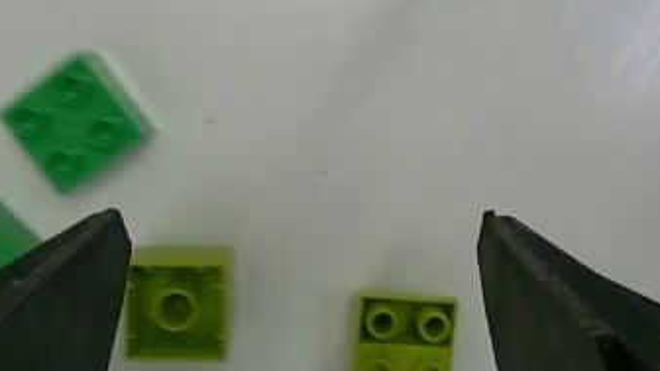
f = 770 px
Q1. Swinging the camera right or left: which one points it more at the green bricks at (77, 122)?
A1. left

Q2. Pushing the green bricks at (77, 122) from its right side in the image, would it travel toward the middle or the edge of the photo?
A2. the edge

